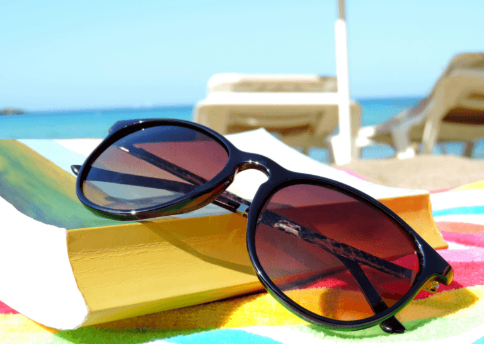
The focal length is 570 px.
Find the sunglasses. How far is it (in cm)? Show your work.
Position in the image: (283, 220)
Edge pixels: (100, 144), (434, 293)
Size in pixels = sqrt((434 - 100)^2 + (293 - 144)^2) = 366 px
True size: about 12.5 cm
Distance = focal length * true size / size in pixels = 570 * 12.5 / 366 = 19.5 cm
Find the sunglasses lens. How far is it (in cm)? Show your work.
Position in the image: (333, 252)
Edge pixels: (259, 217), (409, 289)
Size in pixels = sqrt((409 - 259)^2 + (289 - 217)^2) = 166 px
True size: about 5.5 cm
Distance = focal length * true size / size in pixels = 570 * 5.5 / 166 = 18.9 cm
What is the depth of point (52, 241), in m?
0.16
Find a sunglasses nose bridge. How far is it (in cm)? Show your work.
Position in the image: (253, 166)
Edge pixels: (237, 166), (268, 169)
Size in pixels = sqrt((268 - 237)^2 + (169 - 166)^2) = 31 px
True size: about 1.2 cm
Distance = focal length * true size / size in pixels = 570 * 1.2 / 31 = 22.1 cm
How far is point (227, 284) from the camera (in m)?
0.19
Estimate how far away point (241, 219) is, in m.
0.19
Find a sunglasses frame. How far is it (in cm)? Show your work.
Position in the image: (263, 194)
Edge pixels: (101, 144), (449, 283)
Size in pixels = sqrt((449 - 101)^2 + (283 - 144)^2) = 375 px
True size: about 12.9 cm
Distance = focal length * true size / size in pixels = 570 * 12.9 / 375 = 19.6 cm
